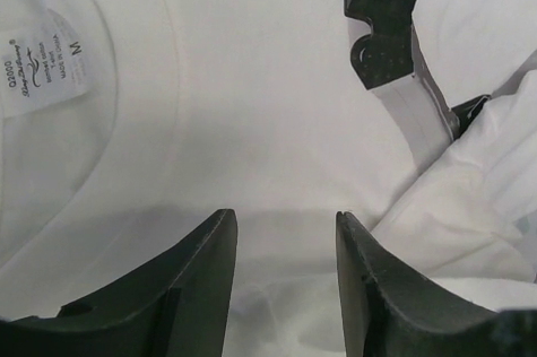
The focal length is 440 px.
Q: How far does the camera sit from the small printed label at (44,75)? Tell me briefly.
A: It's roughly 14.6cm from the lens.
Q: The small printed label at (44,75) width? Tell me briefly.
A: Roughly 2.8cm.
